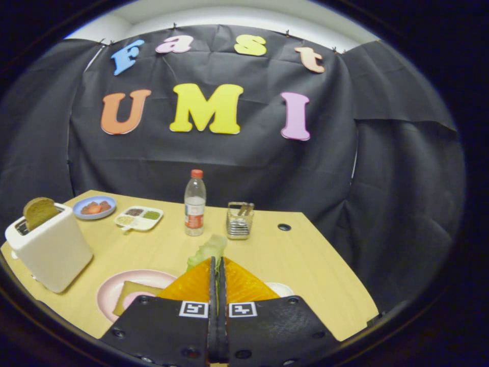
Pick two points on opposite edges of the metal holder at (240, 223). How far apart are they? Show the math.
Actual span ≈ 8.5 cm
Opposite edges: (226, 220), (252, 220)
Span in the image = 252 − 226 = 26 px
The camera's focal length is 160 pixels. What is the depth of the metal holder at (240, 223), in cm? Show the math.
Distance = focal length × actual span / span in the image = 160 × 8.5 / 26 = 52.3 cm
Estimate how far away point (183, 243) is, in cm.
46.3
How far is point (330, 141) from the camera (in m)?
0.764
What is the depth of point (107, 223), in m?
0.480
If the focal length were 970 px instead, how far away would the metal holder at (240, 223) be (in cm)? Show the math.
Distance = focal length × actual span / span in the image = 970 × 8.5 / 26 = 317.1 cm
